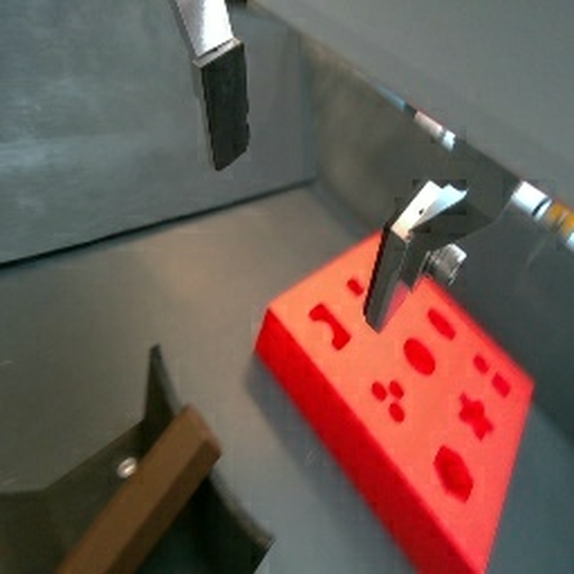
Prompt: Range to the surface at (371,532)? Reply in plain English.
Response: I'd say 29.2 cm.

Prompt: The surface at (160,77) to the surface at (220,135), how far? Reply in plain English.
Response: Close to 32.4 cm.

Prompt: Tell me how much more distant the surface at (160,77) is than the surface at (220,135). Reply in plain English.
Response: Just about 26.6 cm.

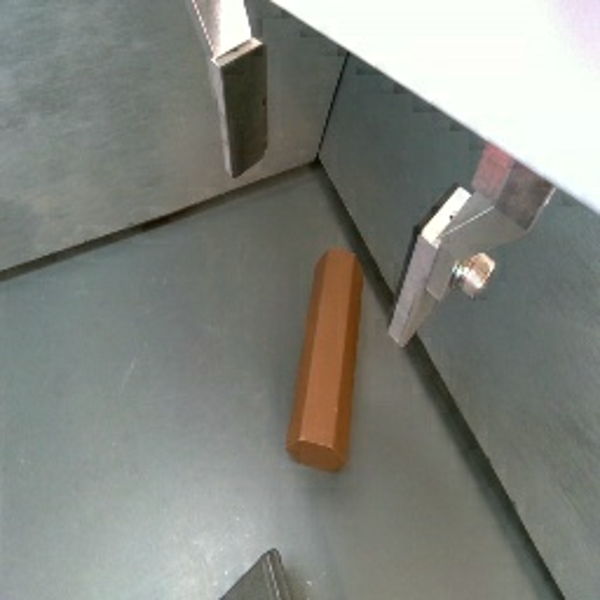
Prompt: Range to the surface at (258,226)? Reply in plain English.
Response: I'd say 29.2 cm.

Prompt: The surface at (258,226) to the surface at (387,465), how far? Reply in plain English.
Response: Close to 16.3 cm.

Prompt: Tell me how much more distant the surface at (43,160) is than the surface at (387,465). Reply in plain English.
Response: Just about 4.9 cm.

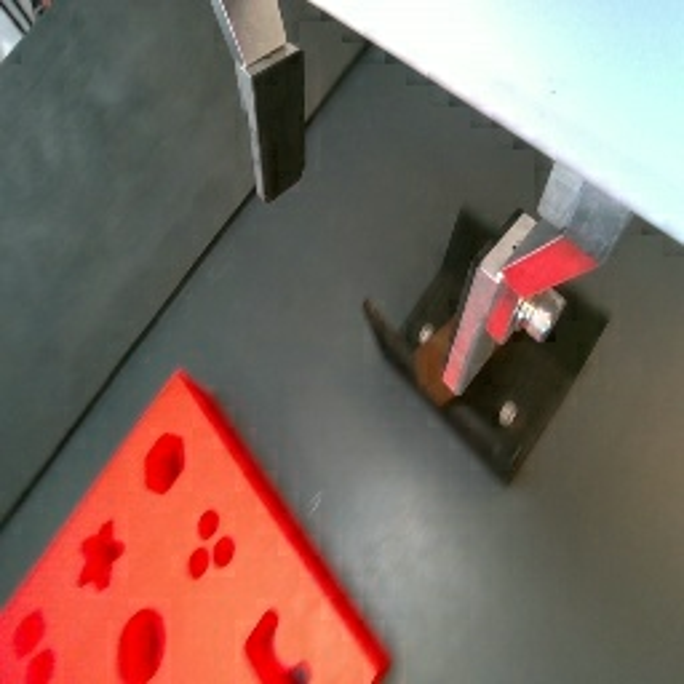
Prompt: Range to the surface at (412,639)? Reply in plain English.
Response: I'd say 28.1 cm.

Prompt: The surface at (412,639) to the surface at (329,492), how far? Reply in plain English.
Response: Close to 9.7 cm.

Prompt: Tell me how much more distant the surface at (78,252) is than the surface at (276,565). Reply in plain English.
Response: Just about 12.9 cm.

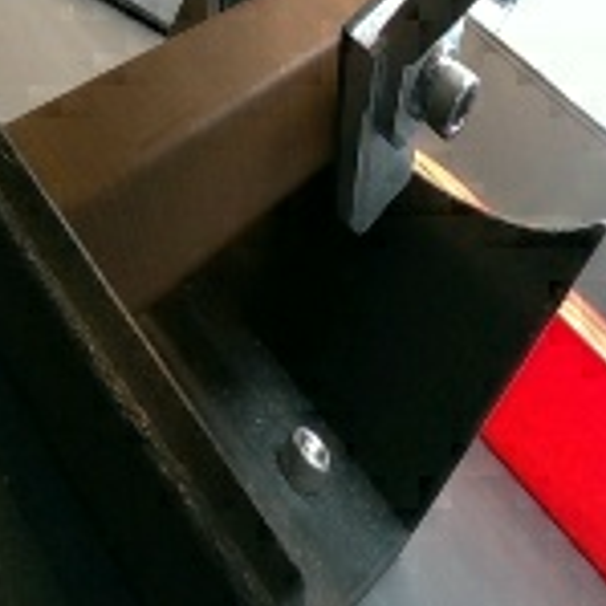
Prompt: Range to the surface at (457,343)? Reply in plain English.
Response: I'd say 14.7 cm.

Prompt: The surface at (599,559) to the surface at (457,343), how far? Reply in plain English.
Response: Close to 14.5 cm.

